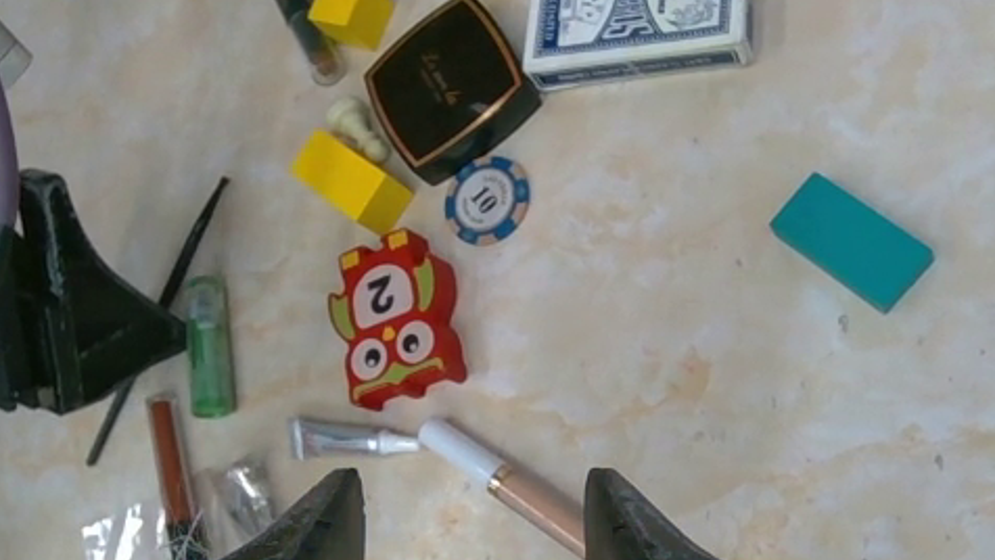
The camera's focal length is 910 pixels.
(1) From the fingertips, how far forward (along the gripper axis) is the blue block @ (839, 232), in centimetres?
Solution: About 15.5cm, forward only.
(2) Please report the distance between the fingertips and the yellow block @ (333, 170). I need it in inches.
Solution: approx 11.2in
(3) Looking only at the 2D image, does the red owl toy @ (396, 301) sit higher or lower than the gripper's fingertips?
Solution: The red owl toy @ (396, 301) is higher in the 2D image.
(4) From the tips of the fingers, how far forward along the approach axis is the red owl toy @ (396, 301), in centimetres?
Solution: 18.5cm.
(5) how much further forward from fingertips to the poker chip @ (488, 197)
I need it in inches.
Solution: Close to 8.8in.
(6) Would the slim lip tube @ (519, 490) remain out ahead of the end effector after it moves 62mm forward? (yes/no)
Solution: Yes
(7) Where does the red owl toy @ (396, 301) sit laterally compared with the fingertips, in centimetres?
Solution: Probably 3.9cm left.
